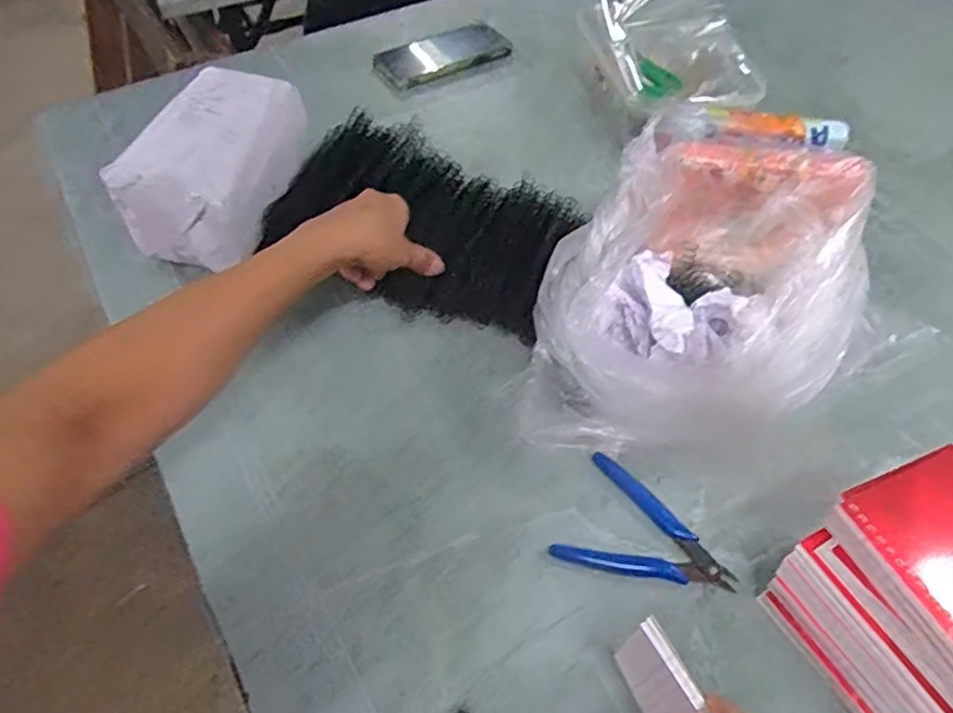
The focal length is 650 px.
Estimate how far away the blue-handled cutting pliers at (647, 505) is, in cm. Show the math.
Edges: (592, 454), (734, 591)
Physical span parallel to the image plane ~ 13.8 cm
Apparent span = sqrt((734 - 592)**2 + (591 - 454)**2) = 197 px
Distance from the camera = focal length * physical span / apparent span = 650 * 13.8 / 197 = 45.5 cm
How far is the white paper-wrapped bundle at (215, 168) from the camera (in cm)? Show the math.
Edges: (138, 248), (297, 89)
Physical span parallel to the image plane ~ 21.3 cm
Apparent span = sqrt((297 - 138)**2 + (248 - 89)**2) = 225 px
Distance from the camera = focal length * physical span / apparent span = 650 * 21.3 / 225 = 61.5 cm
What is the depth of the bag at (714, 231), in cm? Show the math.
Edges: (538, 290), (868, 290)
Physical span parallel to the image plane ~ 26.8 cm
Apparent span = 868 - 538 = 330 px
Distance from the camera = focal length * physical span / apparent span = 650 * 26.8 / 330 = 52.8 cm
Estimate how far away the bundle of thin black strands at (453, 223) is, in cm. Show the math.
Edges: (262, 224), (537, 338)
Physical span parallel to the image plane ~ 28.3 cm
Apparent span = sqrt((537 - 262)**2 + (338 - 224)**2) = 298 px
Distance from the camera = focal length * physical span / apparent span = 650 * 28.3 / 298 = 61.7 cm
